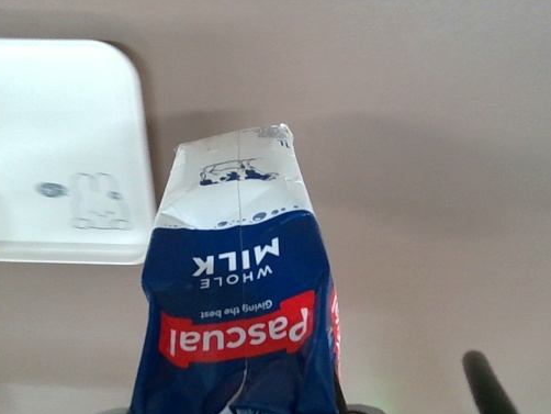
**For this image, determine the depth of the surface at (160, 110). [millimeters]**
Approximately 385 mm.

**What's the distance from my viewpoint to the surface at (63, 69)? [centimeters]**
Approximately 36.6 cm.

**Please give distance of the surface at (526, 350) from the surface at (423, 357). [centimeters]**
Approximately 12.3 cm.

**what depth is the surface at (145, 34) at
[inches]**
Approximately 14.1 in.

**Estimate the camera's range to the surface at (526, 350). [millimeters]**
Approximately 503 mm.

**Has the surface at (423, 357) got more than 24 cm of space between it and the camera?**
Yes.

